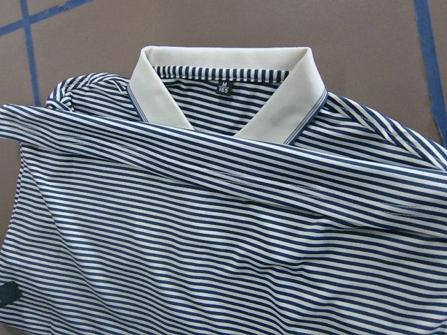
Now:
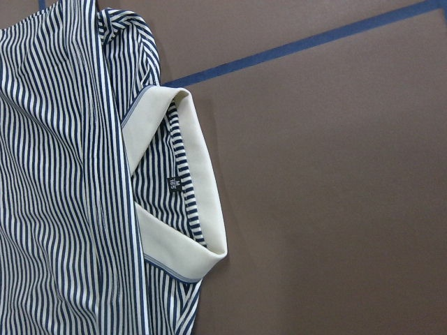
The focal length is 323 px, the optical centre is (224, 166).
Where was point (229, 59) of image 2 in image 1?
out of view
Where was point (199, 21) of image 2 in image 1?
out of view
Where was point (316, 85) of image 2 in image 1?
out of view
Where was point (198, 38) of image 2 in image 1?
out of view
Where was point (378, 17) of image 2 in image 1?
out of view
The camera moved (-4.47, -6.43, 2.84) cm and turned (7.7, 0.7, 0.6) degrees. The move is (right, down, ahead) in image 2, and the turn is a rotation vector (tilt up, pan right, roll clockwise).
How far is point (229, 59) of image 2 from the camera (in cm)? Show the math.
Same point in image 1: out of view, so can't triangulate
Depth: about 30.6 cm
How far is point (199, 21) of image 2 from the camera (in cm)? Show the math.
Same point in image 1: out of view, so can't triangulate
Depth: about 31.9 cm
